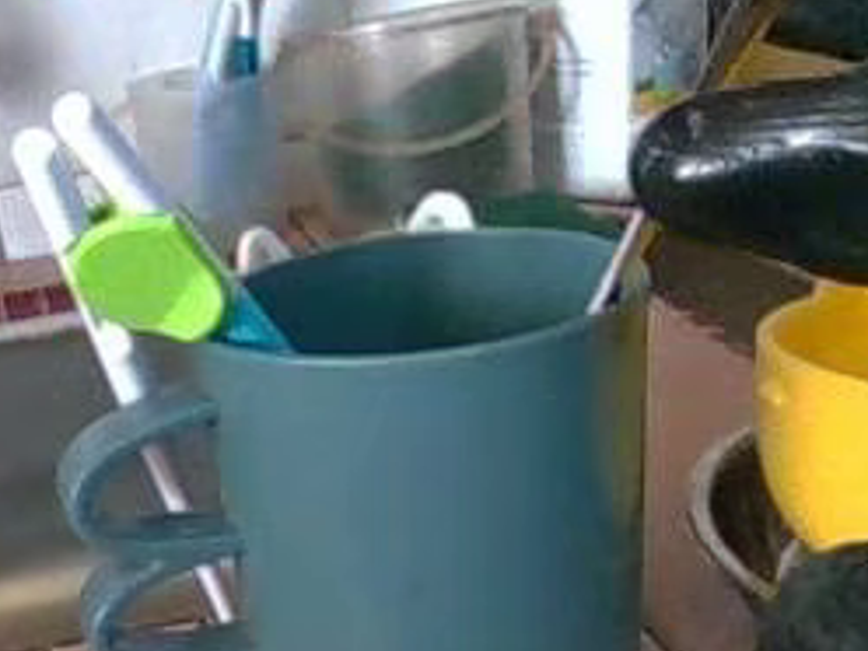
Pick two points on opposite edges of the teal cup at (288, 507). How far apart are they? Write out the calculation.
Physical span ≈ 10.6 cm
Opposite edges: (63, 501), (637, 517)
Span in the image = √((637 − 63)² + (517 − 501)²) = 574 px
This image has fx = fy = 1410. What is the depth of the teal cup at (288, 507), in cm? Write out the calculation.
Depth = focal length × physical span / span in the image = 1410 × 10.6 / 574 = 26.0 cm
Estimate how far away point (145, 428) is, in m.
0.253
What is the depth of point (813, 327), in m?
0.303
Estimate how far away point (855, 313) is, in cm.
31.0
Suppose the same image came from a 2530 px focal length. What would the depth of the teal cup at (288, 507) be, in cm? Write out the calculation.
Depth = focal length × physical span / span in the image = 2530 × 10.6 / 574 = 46.7 cm
